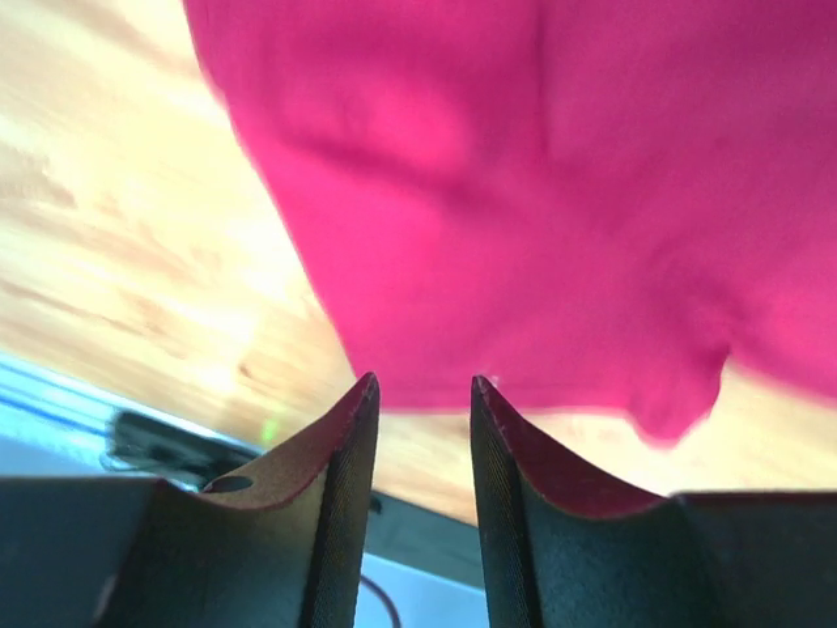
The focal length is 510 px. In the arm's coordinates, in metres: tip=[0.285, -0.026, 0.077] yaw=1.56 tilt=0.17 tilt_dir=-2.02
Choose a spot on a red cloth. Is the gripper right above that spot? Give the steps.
Red cloth: pixel (568, 202)
Going straight down, the gripper lands at: (452, 249)
Error right in the picture: about 0.039 m
Error up in the picture: about 0.025 m
Picture right, in the arm's axes = (cos(yaw), sin(yaw)) = (cos(1.56), sin(1.56)) = (0.011, 1.000)
Picture up, in the arm's axes = (-sin(yaw), cos(yaw)) = (-1.000, 0.011)
Move = error right * picture right + error up * picture up = 0.039 * (0.011, 1.000) + 0.025 * (-1.000, 0.011) = (-0.025, 0.039) m
New position = tip + move = (0.285, -0.026) + (-0.025, 0.039) = (0.260, 0.013) m
Length of the move = sqrt((-0.025)^2 + 0.039^2) = 0.046 m
Lined up (within 0.02 m)? 0.046 >= 0.02, so no
